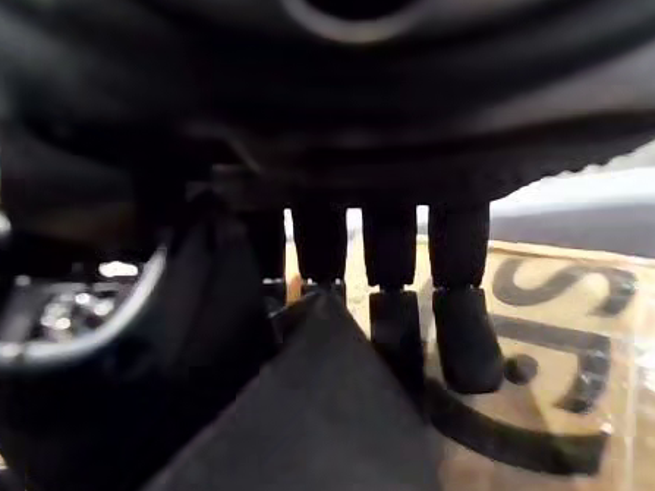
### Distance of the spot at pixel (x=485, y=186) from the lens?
70 mm.

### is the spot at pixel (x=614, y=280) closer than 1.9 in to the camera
Nope.

